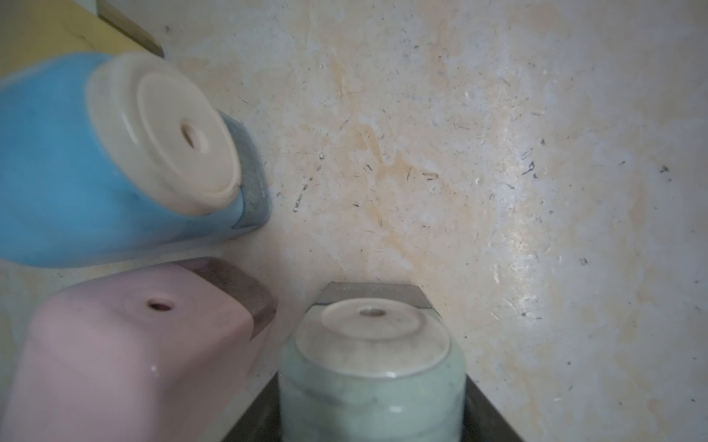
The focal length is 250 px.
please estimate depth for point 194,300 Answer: 3.9 inches.
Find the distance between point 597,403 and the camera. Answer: 5.2 inches.
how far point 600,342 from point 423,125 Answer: 5.6 inches.
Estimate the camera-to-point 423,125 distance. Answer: 5.2 inches.
